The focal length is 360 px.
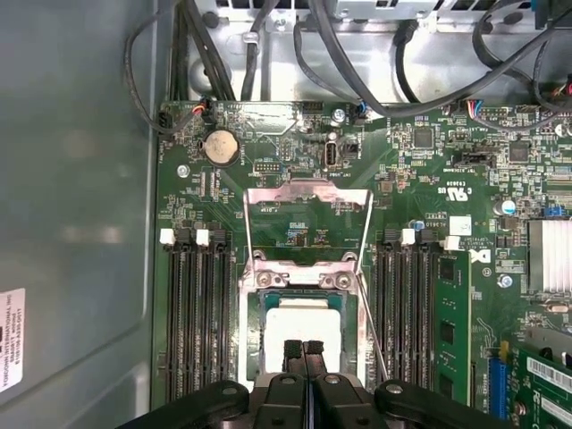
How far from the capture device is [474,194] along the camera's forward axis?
213 millimetres

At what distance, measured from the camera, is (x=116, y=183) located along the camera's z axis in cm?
17.4

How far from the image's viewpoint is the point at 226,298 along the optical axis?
0.211 m

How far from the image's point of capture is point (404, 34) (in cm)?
22.2

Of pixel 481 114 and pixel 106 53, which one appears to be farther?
pixel 481 114

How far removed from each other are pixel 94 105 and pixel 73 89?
0.015m

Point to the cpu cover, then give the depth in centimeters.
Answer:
[308, 185], 21.2 centimeters

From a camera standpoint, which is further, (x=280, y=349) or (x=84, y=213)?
(x=280, y=349)

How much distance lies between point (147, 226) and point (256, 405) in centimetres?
13.6

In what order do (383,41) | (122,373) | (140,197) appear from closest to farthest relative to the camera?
(122,373) < (140,197) < (383,41)

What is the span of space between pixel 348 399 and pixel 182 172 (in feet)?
0.528

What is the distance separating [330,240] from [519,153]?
127mm

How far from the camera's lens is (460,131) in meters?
0.215

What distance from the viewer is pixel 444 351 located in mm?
195

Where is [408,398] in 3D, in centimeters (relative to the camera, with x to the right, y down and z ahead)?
(3.6, 5.2, 10.1)

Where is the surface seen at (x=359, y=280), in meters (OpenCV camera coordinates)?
(0.044, 0.036, 0.206)

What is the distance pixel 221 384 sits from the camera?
0.106 m

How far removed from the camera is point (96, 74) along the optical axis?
0.154 m
